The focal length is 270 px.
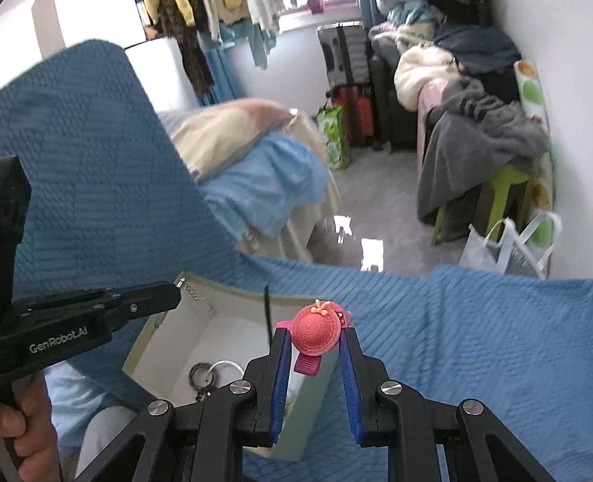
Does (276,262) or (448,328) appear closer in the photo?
(448,328)

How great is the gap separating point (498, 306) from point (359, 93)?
144.9cm

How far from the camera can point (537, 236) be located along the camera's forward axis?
57.3cm

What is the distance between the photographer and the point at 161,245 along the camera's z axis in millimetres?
375

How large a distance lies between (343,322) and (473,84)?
88.7 centimetres

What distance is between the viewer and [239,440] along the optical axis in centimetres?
6.1

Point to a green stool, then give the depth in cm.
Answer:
(508, 182), 54.4 cm

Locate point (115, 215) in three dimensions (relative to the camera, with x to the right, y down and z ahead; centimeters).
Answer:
(-24.5, -4.0, 30.9)

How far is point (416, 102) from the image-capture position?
1.010 m

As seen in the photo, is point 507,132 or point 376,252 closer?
point 507,132

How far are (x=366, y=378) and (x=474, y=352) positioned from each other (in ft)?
1.031

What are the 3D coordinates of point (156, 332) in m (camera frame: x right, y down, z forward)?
(-0.205, 0.127, 0.341)

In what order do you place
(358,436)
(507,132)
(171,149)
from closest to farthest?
(358,436)
(171,149)
(507,132)

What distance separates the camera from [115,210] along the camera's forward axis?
1.017 ft

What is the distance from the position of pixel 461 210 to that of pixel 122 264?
971 mm

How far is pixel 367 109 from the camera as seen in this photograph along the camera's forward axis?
1.455 meters

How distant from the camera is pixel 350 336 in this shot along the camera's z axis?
104mm

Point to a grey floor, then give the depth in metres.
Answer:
(384, 191), 1.276 metres

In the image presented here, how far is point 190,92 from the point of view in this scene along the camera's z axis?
2120 mm
